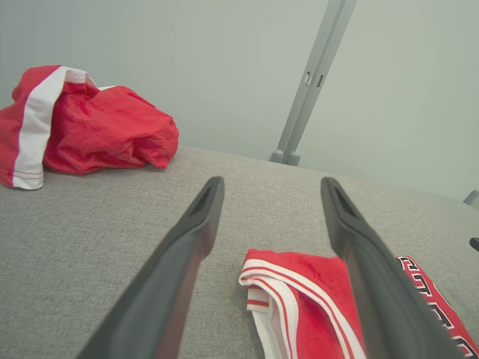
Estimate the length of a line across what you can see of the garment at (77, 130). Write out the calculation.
True size ≈ 12.3 cm
Edges: (67, 67), (85, 173)
Size in pixels = √((85 − 67)² + (173 − 67)²) = 108 px
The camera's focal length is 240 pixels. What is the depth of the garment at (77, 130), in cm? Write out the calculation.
Distance = focal length × true size ÷ size in pixels = 240 × 12.3 ÷ 108 = 27.3 cm
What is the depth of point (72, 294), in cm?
17.9
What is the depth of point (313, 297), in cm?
19.5
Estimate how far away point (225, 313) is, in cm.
20.1
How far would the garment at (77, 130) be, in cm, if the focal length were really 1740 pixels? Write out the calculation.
Distance = focal length × true size ÷ size in pixels = 1740 × 12.3 ÷ 108 = 198.2 cm
